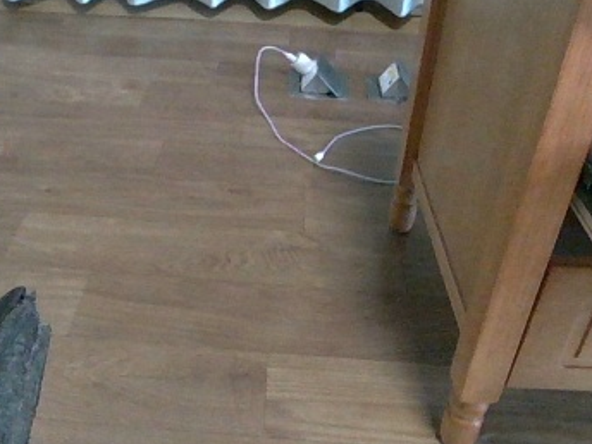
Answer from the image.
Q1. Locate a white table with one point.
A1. I can't answer that: there isn't a white table in the photo.

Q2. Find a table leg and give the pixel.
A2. (x=475, y=391)

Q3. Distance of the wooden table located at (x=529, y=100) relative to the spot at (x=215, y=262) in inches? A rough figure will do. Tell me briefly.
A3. roughly 21 inches

